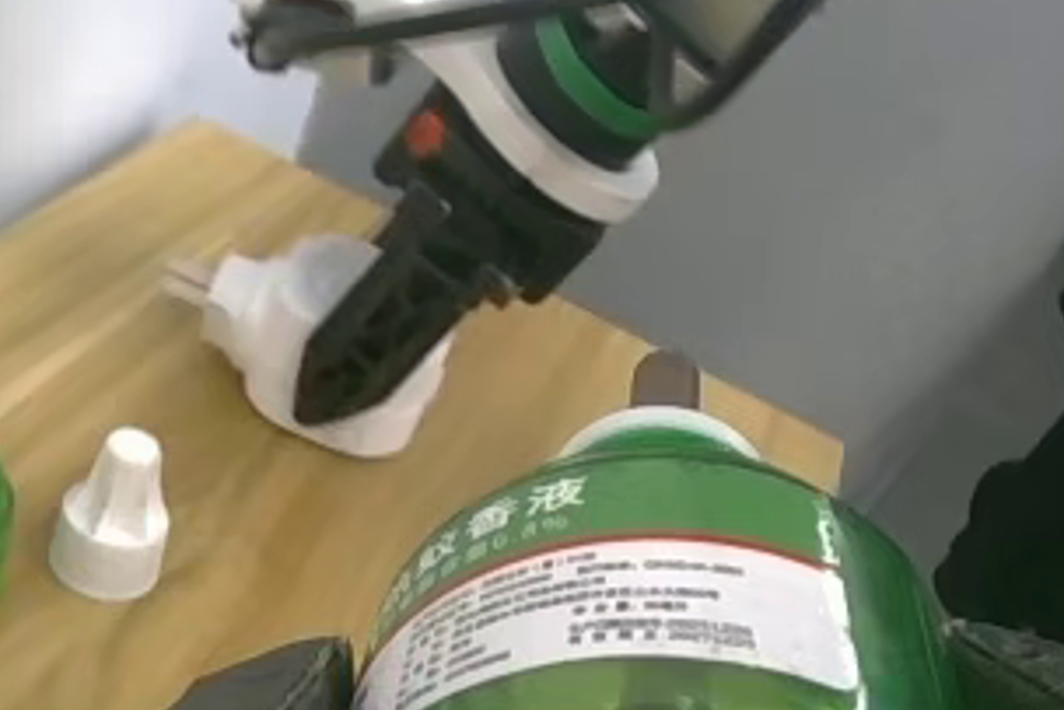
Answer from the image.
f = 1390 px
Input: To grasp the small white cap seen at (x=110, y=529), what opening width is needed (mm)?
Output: Around 26 mm across.
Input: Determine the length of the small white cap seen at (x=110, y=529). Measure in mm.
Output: Roughly 44 mm at its longest.
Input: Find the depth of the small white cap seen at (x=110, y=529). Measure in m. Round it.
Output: The small white cap seen at (x=110, y=529) sits about 0.35 m away.
